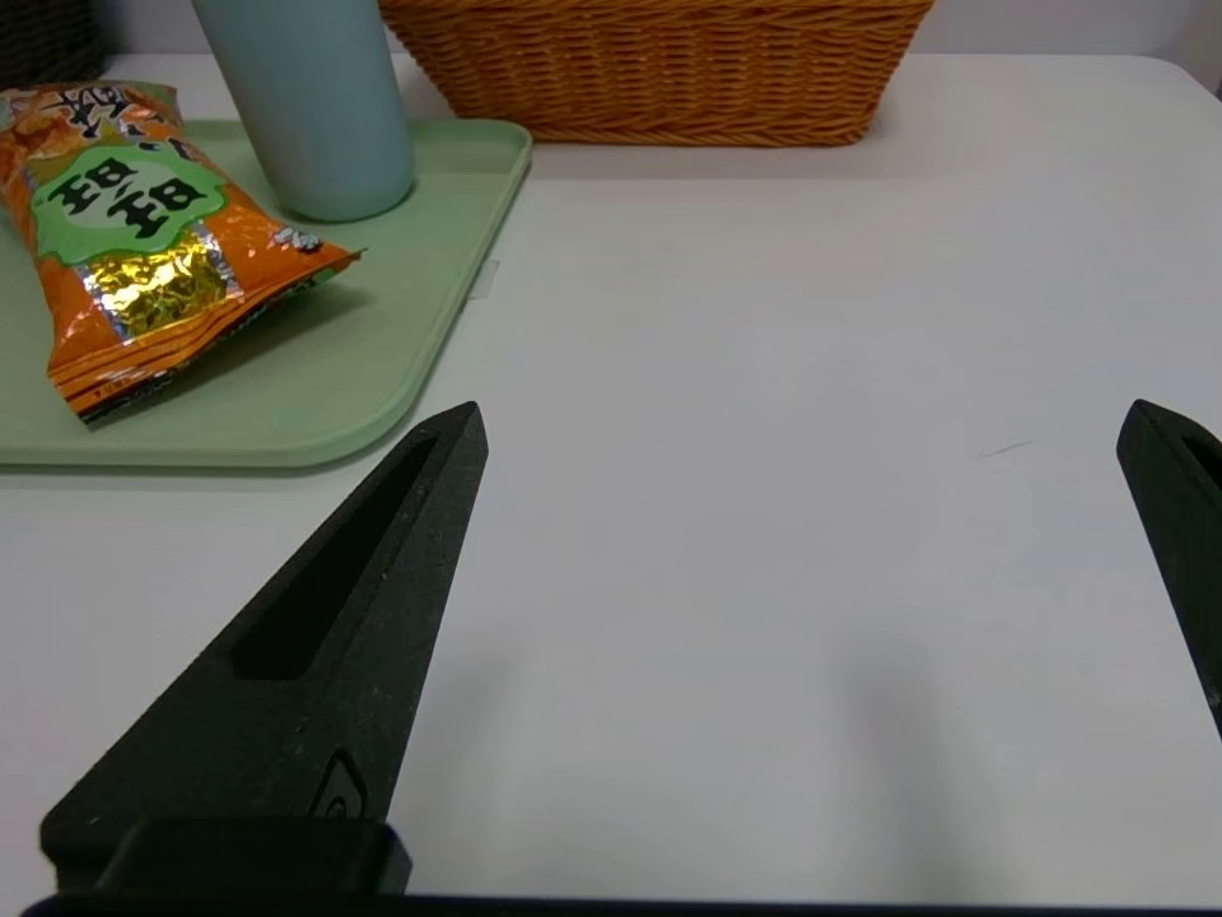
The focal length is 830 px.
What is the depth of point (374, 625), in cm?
8.2
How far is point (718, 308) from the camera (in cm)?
33.2
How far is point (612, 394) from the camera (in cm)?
29.2
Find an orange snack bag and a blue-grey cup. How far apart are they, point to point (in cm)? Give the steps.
Orange snack bag: at (164, 256), depth ≈ 28.8 cm
Blue-grey cup: at (299, 49), depth ≈ 32.7 cm
Gap across the image ≈ 9.7 cm
Depth gap = 32.7 - 28.8 = 3.9 cm
Distance = √(gap across the image² + depth gap²) = √(9.7² + 3.9²) = 10.5 cm
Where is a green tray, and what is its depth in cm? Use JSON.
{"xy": [299, 390], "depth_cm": 29.2}
